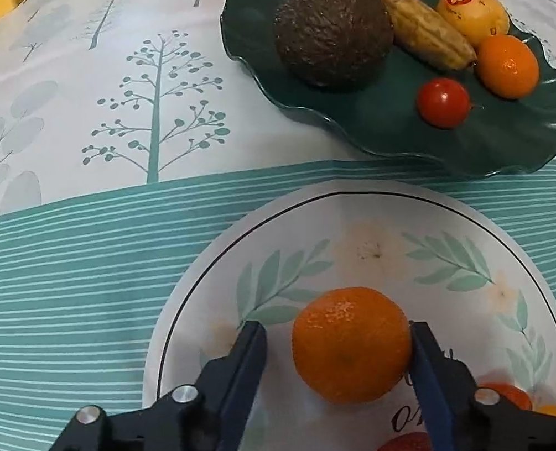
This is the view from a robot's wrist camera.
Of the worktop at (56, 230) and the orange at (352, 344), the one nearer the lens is the orange.
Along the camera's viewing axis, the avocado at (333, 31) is 13.2 centimeters out.
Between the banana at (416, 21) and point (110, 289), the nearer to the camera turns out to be point (110, 289).
